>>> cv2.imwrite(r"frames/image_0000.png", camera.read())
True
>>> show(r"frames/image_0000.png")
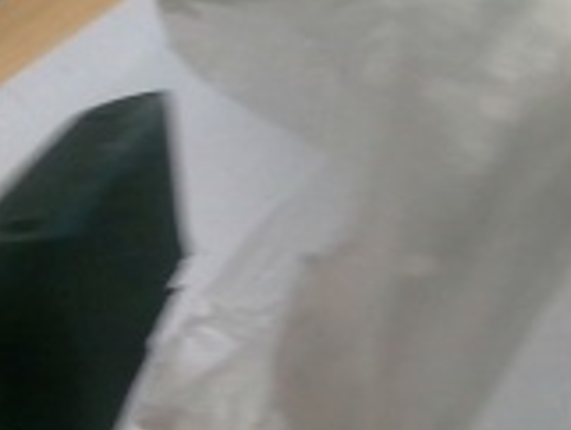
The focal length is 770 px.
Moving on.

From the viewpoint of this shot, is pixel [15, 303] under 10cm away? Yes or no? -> yes
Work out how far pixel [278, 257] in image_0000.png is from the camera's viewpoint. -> 26.1cm
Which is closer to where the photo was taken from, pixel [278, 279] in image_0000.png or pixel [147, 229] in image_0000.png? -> pixel [147, 229] in image_0000.png
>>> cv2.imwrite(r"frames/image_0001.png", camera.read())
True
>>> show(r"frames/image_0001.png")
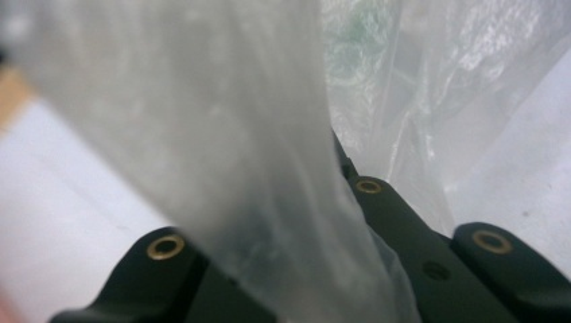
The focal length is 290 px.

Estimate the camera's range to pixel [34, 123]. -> 22.9cm
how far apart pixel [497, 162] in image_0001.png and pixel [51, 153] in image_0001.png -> 28.6cm
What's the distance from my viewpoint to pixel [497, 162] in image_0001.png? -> 14.5cm
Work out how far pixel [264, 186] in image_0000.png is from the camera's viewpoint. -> 28.3cm
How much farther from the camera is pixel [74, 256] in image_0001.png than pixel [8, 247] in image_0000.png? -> 10.3cm
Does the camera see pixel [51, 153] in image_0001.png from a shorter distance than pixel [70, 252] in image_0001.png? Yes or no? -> no
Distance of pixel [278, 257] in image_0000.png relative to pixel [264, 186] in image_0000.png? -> 3.4cm
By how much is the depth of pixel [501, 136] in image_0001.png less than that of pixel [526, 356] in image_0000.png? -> 6.5cm
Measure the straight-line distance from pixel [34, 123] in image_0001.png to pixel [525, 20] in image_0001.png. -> 34.4cm
